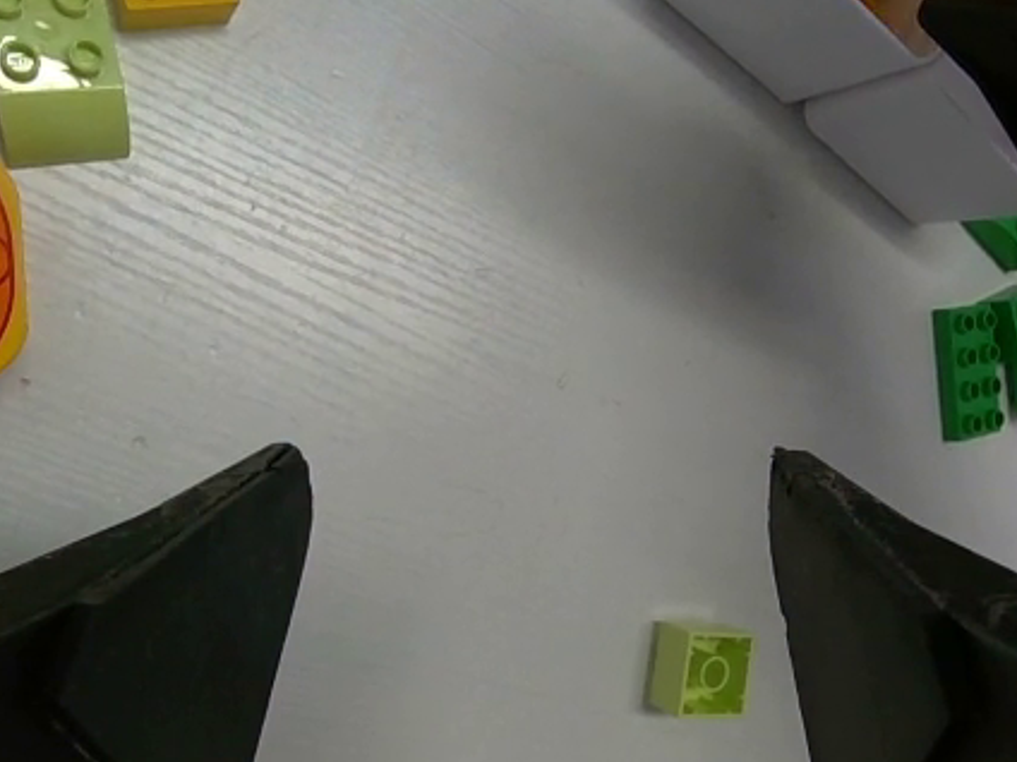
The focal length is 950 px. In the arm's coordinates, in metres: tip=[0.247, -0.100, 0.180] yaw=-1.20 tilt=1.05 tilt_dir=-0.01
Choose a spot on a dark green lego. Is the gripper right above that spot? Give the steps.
Dark green lego: pixel (967, 353)
Going straight down, the gripper lands at: (260, 440)
Offset right in the image ≈ 0.317 m
Offset up in the image ≈ 0.035 m
Image right, in the arm's axes = (cos(yaw), sin(yaw)) = (cos(-1.20), sin(-1.20)) = (0.362, -0.932)
Image up, in the arm's axes = (-sin(yaw), cos(yaw)) = (0.932, 0.362)
Move = offset right × image right + offset up × image up = 0.317 × (0.362, -0.932) + 0.035 × (0.932, 0.362) = (0.147, -0.283) m
New position = tip + move = (0.247, -0.100) + (0.147, -0.283) = (0.394, -0.383) m
Length of the move = √(0.147² + (-0.283)²) = 0.319 m
Lined up (within 0.02 m)? 0.319 ≥ 0.02, so no
